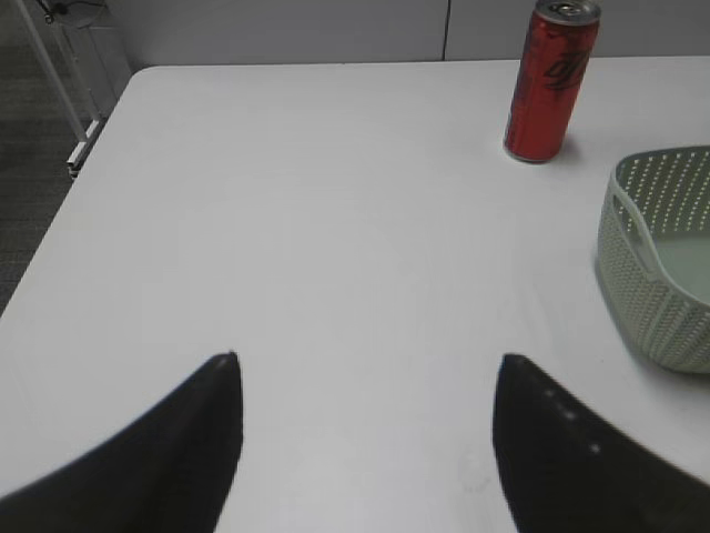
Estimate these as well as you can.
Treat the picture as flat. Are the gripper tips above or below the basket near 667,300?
Below.
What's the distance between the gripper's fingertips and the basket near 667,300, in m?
0.301 meters.
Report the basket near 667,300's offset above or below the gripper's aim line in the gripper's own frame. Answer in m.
0.080 meters down.
